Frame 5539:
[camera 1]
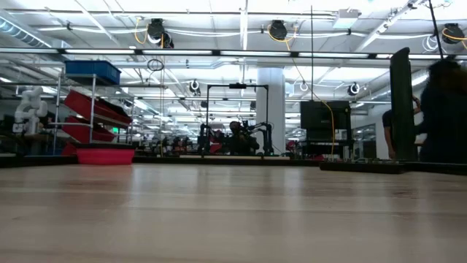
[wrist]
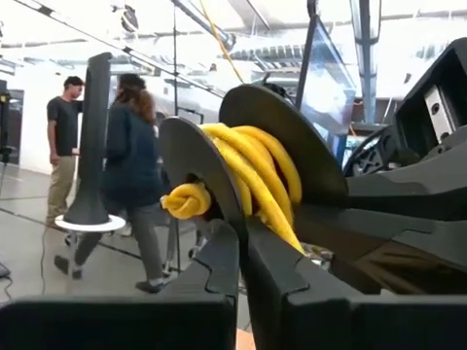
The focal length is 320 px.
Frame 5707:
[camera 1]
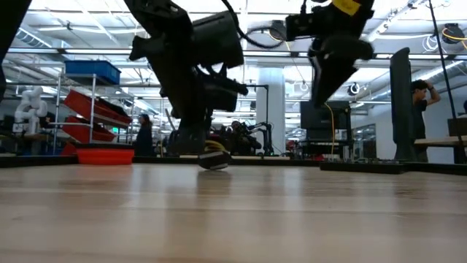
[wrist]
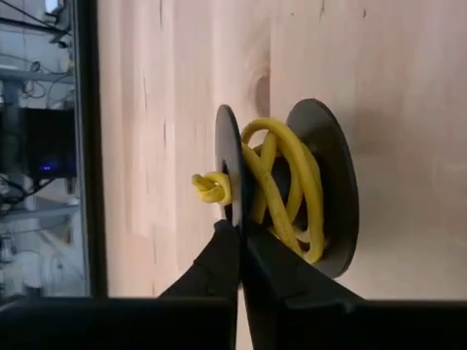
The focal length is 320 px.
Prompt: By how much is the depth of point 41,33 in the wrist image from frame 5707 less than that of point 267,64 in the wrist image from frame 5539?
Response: 6.7 feet

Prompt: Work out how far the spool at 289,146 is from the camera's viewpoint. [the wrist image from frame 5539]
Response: approximately 0.4 feet

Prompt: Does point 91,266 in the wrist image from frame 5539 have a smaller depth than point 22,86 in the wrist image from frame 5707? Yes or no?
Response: no

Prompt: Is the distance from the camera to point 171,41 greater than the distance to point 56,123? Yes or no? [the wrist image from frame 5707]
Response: no

